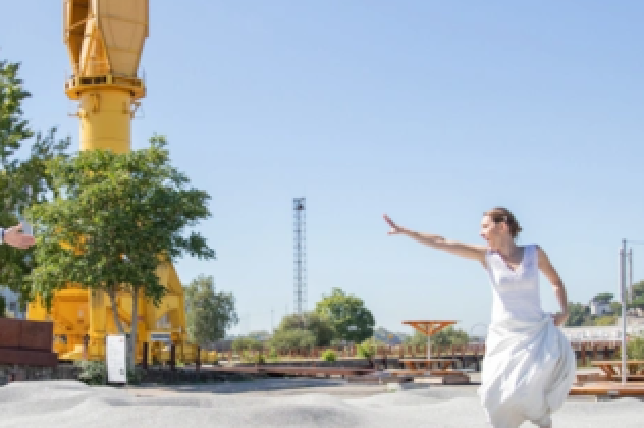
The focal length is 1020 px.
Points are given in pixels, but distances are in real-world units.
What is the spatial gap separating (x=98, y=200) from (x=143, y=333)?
5.77m

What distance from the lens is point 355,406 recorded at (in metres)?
13.1

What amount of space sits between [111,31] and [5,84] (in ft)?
16.4

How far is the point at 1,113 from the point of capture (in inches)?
1345

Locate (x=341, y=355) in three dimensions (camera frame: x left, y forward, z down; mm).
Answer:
(-920, 53151, 7289)

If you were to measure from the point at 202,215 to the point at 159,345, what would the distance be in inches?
213

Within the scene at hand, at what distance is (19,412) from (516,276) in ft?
24.8

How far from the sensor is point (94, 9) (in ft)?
107

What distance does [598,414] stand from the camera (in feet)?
43.5

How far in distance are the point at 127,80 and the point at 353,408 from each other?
73.8 feet

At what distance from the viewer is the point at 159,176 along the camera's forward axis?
2907 centimetres

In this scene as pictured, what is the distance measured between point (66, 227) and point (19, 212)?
7.74 m

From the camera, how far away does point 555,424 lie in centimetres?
1202

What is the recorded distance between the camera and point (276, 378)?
32.2 m

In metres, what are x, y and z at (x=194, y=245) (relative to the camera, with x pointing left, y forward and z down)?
(3.64, 28.92, 0.90)

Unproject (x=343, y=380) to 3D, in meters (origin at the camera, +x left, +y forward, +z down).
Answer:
(-0.56, 28.85, 4.64)

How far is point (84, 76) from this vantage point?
32871 millimetres

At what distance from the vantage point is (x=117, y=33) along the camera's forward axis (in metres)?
32.9
